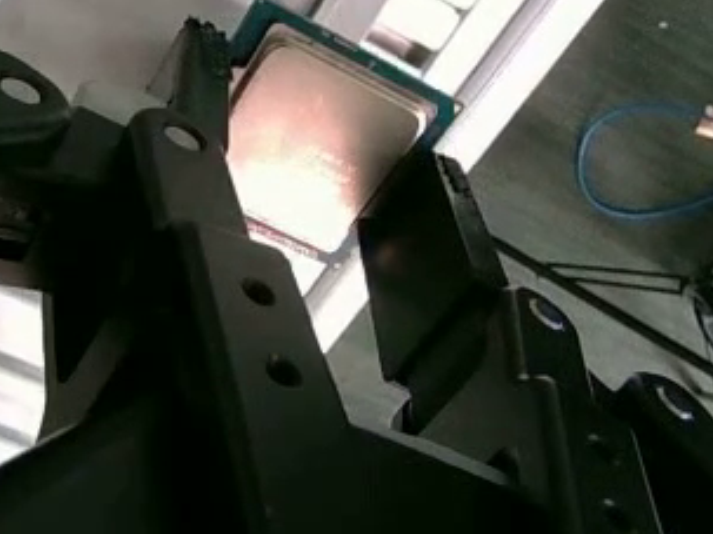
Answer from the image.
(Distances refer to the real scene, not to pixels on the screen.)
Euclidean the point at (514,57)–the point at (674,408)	0.220 metres
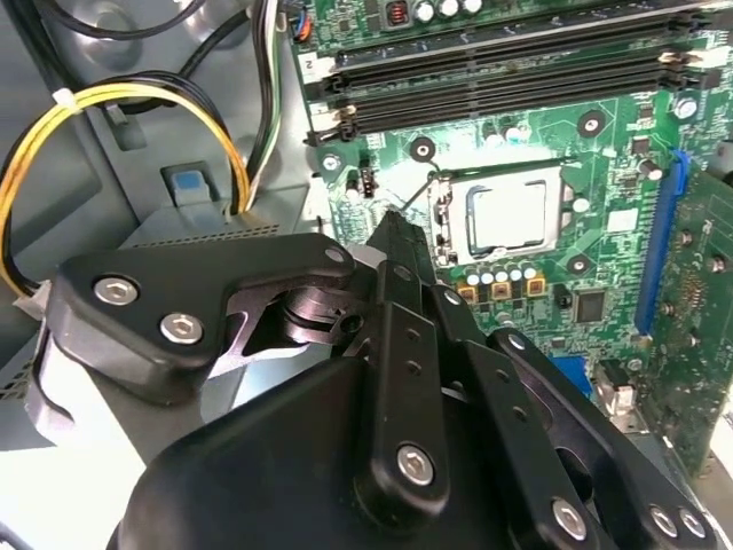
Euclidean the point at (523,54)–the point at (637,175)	0.083 metres
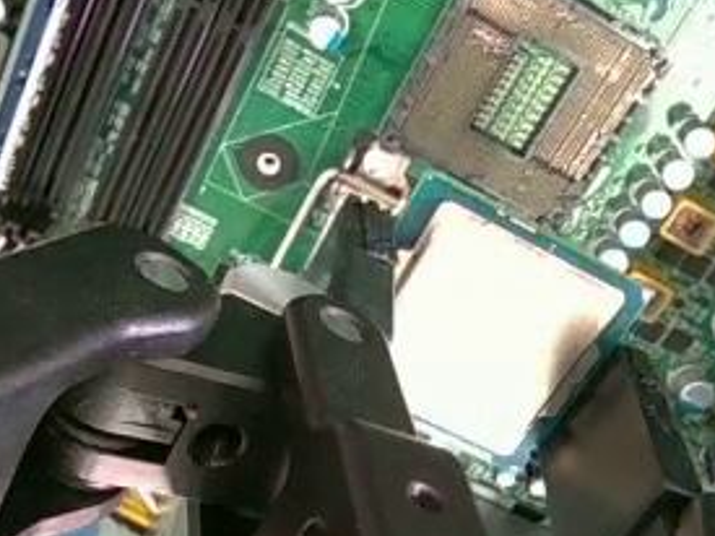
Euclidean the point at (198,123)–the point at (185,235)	0.025 metres
